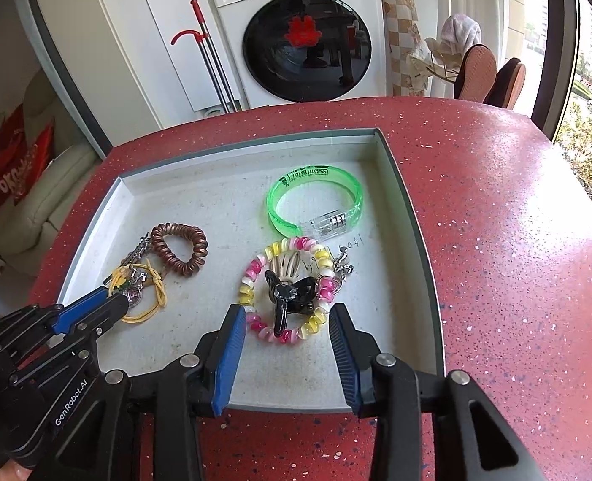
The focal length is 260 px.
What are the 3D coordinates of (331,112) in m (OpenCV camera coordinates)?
(0.048, -0.167, 0.308)

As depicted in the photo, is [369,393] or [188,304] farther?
[188,304]

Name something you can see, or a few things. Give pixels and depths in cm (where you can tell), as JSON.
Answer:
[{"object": "white tray", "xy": [411, 220], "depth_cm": 15.2}, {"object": "brown spiral hair tie", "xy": [198, 249]}, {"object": "green translucent bangle", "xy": [314, 171]}]

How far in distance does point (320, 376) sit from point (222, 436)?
74 mm

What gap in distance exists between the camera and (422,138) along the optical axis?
251 millimetres

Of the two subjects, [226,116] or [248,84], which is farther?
[248,84]

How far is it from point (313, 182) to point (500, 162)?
0.713ft

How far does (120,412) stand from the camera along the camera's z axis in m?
0.049

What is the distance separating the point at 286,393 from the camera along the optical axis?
0.132 m

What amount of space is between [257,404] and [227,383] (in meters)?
0.073

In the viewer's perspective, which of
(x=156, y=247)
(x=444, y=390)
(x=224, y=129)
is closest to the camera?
(x=444, y=390)

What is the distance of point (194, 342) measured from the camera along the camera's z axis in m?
0.158

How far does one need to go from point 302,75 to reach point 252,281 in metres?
1.015

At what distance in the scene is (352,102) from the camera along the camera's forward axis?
319 millimetres

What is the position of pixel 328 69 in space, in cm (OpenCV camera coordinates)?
(13.5, -68.6, 87.5)

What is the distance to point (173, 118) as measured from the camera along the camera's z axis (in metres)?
0.889

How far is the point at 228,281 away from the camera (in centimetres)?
18.2

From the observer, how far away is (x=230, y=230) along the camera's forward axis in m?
0.210
